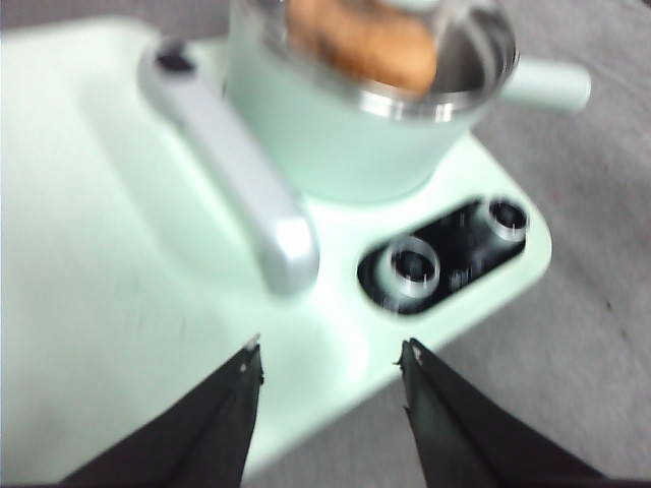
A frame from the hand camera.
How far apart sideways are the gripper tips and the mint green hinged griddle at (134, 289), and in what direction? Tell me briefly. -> I'd say 8.3 cm to the left.
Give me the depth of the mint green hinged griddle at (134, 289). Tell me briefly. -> Roughly 19.2 cm from the viewpoint.
